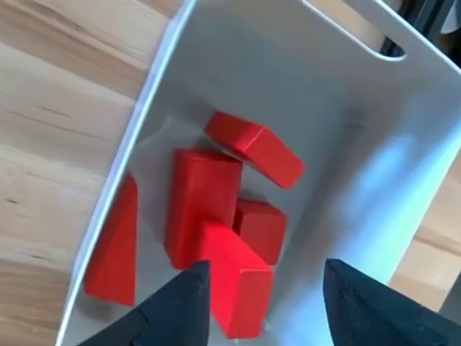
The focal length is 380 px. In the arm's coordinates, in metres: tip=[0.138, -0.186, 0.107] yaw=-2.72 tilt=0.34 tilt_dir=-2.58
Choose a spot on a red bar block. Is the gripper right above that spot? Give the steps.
Red bar block: pixel (240, 269)
Where the gripper would land: (195, 192)
Offset right in the picture ≈ 0.003 m
Offset up in the picture ≈ -0.017 m
Picture right, in the arm's axes = (cos(yaw), sin(yaw)) = (cos(-2.72), sin(-2.72)) = (-0.912, -0.409)
Picture up, in the arm's axes = (-sin(yaw), cos(yaw)) = (0.409, -0.912)
Move = offset right × picture right + offset up × picture up = 0.003 × (-0.912, -0.409) + (-0.017) × (0.409, -0.912) = (-0.010, 0.014) m
Goal = tip + move = (0.138, -0.186) + (-0.010, 0.014) = (0.128, -0.172) m
Length of the move = √((-0.010)² + 0.014²) = 0.017 m
Lined up (within 0.02 m)? 0.017 < 0.02, so yes
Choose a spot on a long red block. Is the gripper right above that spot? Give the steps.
Long red block: pixel (110, 283)
Where the gripper would land: (195, 192)
Offset right in the picture ≈ -0.046 m
Offset up in the picture ≈ -0.042 m
Picture right, in the arm's axes = (cos(yaw), sin(yaw)) = (cos(-2.72), sin(-2.72)) = (-0.912, -0.409)
Picture up, in the arm's axes = (-sin(yaw), cos(yaw)) = (0.409, -0.912)
Move = offset right × picture right + offset up × picture up = -0.046 × (-0.912, -0.409) + (-0.042) × (0.409, -0.912) = (0.025, 0.057) m
Goal = tip + move = (0.138, -0.186) + (0.025, 0.057) = (0.163, -0.129) m
Length of the move = √(0.025² + 0.057²) = 0.062 m
Lined up (within 0.02 m)? 0.062 ≥ 0.02, so no
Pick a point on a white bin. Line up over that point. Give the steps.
White bin: pixel (369, 112)
Where the gripper would land: (195, 192)
Offset right in the picture ≈ 0.113 m
Offset up in the picture ≈ 0.038 m
Picture right, in the arm's axes = (cos(yaw), sin(yaw)) = (cos(-2.72), sin(-2.72)) = (-0.912, -0.409)
Picture up, in the arm's axes = (-sin(yaw), cos(yaw)) = (0.409, -0.912)
Move = offset right × picture right + offset up × picture up = 0.113 × (-0.912, -0.409) + 0.038 × (0.409, -0.912) = (-0.088, -0.081) m
Goal = tip + move = (0.138, -0.186) + (-0.088, -0.081) = (0.050, -0.267) m
Length of the move = √((-0.088)² + (-0.081)²) = 0.120 m
Lined up before the move (within 0.02 m)? 0.120 ≥ 0.02, so no
